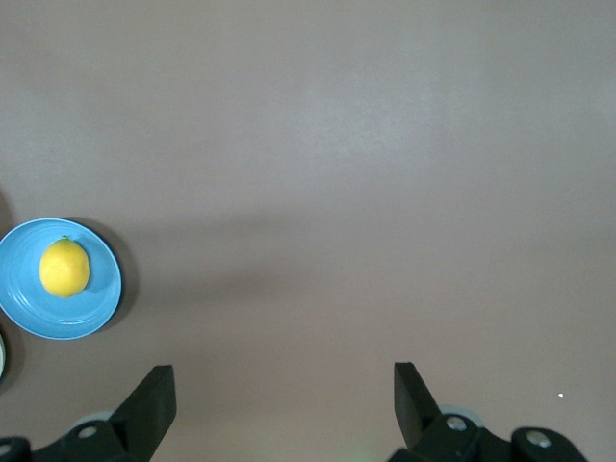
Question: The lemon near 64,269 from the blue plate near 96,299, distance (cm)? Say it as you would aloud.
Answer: Eight centimetres.

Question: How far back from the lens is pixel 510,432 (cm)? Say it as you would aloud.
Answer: Sixty-eight centimetres.

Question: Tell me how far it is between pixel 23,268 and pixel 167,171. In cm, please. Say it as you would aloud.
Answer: Twenty-eight centimetres.

